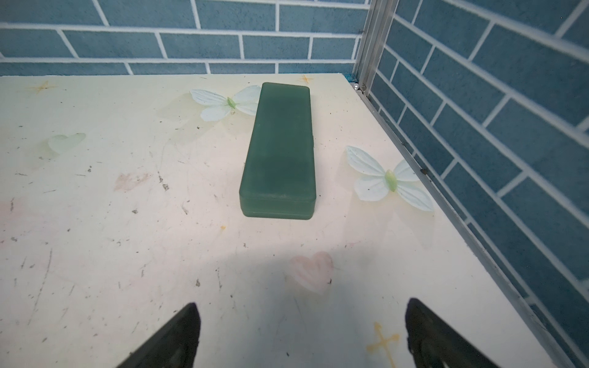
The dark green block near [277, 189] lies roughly 4.1in from the fingertips.
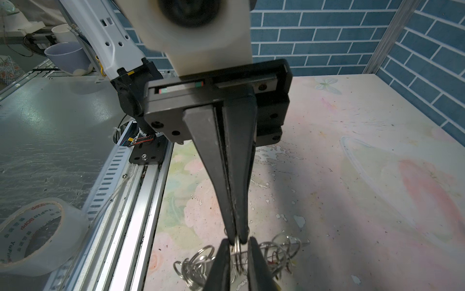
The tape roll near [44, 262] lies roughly 12.0in from the fingertips.
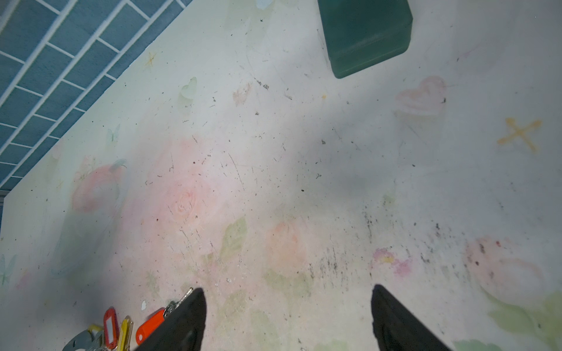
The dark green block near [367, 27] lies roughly 8.1in from the fingertips.
